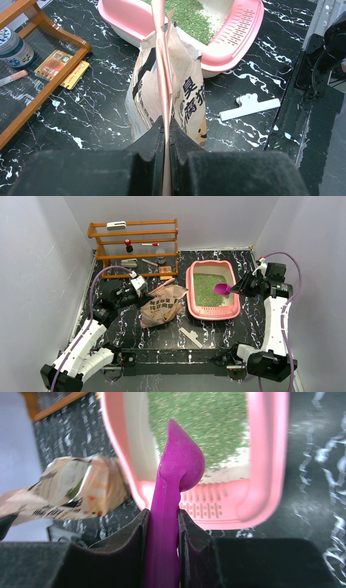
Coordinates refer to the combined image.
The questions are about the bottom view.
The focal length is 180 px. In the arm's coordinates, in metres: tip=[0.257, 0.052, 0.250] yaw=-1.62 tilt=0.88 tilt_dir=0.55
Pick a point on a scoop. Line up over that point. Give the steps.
Scoop: pixel (179, 469)
Where the gripper would land: (222, 488)
Offset right in the picture: about 0.000 m
Offset up in the picture: about 0.035 m
Picture right, in the arm's axes = (cos(yaw), sin(yaw)) = (cos(-1.62), sin(-1.62)) = (-0.049, -0.999)
Picture up, in the arm's axes = (-sin(yaw), cos(yaw)) = (0.999, -0.049)
Move = offset right * picture right + offset up * picture up = 0.000 * (-0.049, -0.999) + 0.035 * (0.999, -0.049) = (0.035, -0.002) m
Target = tip + move = (0.257, 0.052) + (0.035, -0.002) = (0.292, 0.050) m
Distance to move = sqrt(0.035^2 + (-0.002)^2) = 0.035 m
Already lined up (within 0.02 m)? 0.035 >= 0.02, so no
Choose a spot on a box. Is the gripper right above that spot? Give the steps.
Box: pixel (267, 465)
Where the gripper would land: (222, 488)
Offset right in the picture: about 0.061 m
Offset up in the picture: about 0.036 m
Picture right, in the arm's axes = (cos(yaw), sin(yaw)) = (cos(-1.62), sin(-1.62)) = (-0.049, -0.999)
Picture up, in the arm's axes = (-sin(yaw), cos(yaw)) = (0.999, -0.049)
Move = offset right * picture right + offset up * picture up = 0.061 * (-0.049, -0.999) + 0.036 * (0.999, -0.049) = (0.033, -0.063) m
Target = tip + move = (0.257, 0.052) + (0.033, -0.063) = (0.290, -0.011) m
Distance to move = sqrt(0.033^2 + (-0.063)^2) = 0.071 m
Lined up (within 0.02 m)? 0.071 >= 0.02, so no
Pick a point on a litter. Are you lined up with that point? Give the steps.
Litter: pixel (204, 424)
Where the gripper would land: (222, 488)
Offset right in the picture: about -0.065 m
Offset up in the picture: about 0.111 m
Picture right, in the arm's axes = (cos(yaw), sin(yaw)) = (cos(-1.62), sin(-1.62)) = (-0.049, -0.999)
Picture up, in the arm's axes = (-sin(yaw), cos(yaw)) = (0.999, -0.049)
Move = offset right * picture right + offset up * picture up = -0.065 * (-0.049, -0.999) + 0.111 * (0.999, -0.049) = (0.114, 0.059) m
Target = tip + move = (0.257, 0.052) + (0.114, 0.059) = (0.371, 0.111) m
Distance to move = sqrt(0.114^2 + 0.059^2) = 0.128 m
Lined up (within 0.02 m)? 0.128 >= 0.02, so no
